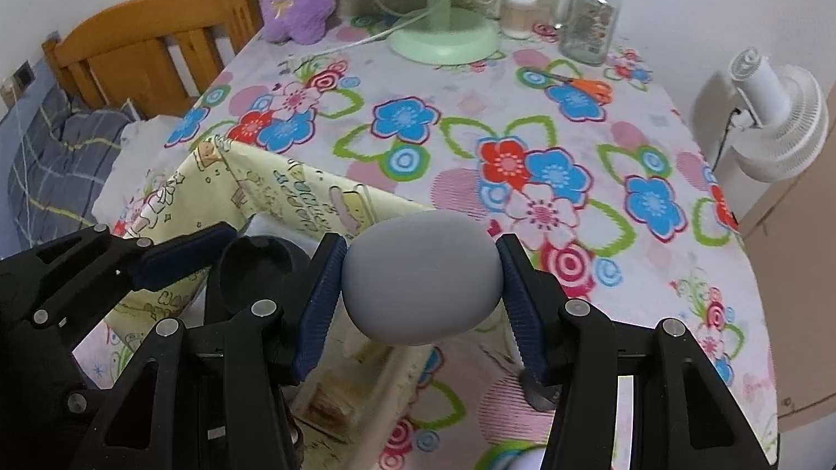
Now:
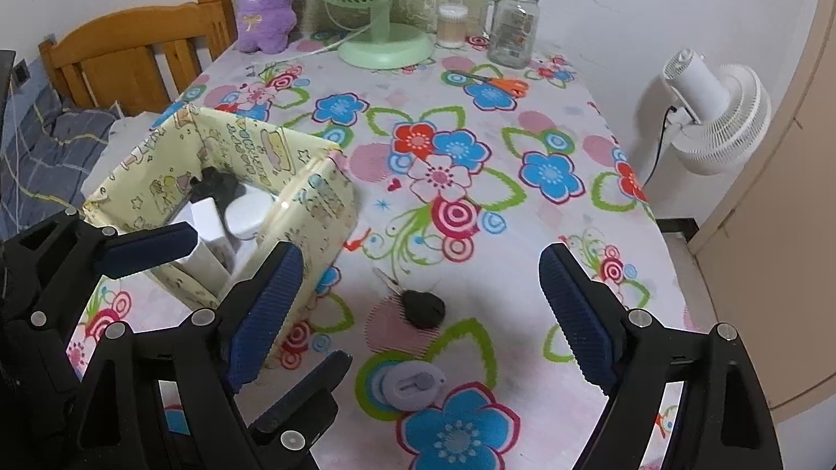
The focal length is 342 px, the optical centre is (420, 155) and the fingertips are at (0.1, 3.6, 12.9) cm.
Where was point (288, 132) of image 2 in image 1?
[373, 191]
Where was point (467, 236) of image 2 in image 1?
[583, 293]
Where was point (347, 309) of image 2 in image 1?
[455, 397]
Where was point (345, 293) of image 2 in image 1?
[450, 379]
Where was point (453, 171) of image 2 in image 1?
[556, 205]
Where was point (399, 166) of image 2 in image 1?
[493, 201]
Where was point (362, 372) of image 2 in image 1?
[479, 467]
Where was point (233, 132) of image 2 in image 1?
[284, 182]
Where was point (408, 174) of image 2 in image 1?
[505, 211]
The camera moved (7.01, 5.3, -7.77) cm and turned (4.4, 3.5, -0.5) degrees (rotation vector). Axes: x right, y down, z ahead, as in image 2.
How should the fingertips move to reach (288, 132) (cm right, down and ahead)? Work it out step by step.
Match in image 1: (373, 191)
Lens distortion: small
With the camera's turn undone = (373, 191) rotated by (-4.4, -3.5, 0.5) degrees = (350, 218)
Parallax in y = 218 - 132 = 86 px
Pixels from centre = 218 - 155 = 63 px
Depth = (focal length × move down - pixels from centre × move ahead) / parallax = (342 × 5.3 - 63 × (-7.77)) / 86 = (1812.6 - (-489.51)) / 86 = 2302.11 / 86 = 26.8 cm
Right of the camera ≈ -10.9 cm
Down from the camera ≈ -1.9 cm
Offset = (right, down, depth) - fingertips = (-10.9, -1.9, 26.8) - (0.1, 3.6, 12.9) = (-11.0, -5.5, 13.9) cm
Is that point where the fingertips would close? no
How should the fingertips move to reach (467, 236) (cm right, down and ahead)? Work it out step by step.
Match in image 1: (583, 293)
Lens distortion: too large to triangulate
Estimated depth ≈ 30.9 cm
Right of the camera ≈ 4.4 cm
Down from the camera ≈ 7.5 cm
Offset = (right, down, depth) - fingertips = (4.4, 7.5, 30.9) - (0.1, 3.6, 12.9) = (4.3, 3.9, 18.0) cm
Is that point where the fingertips would close? no
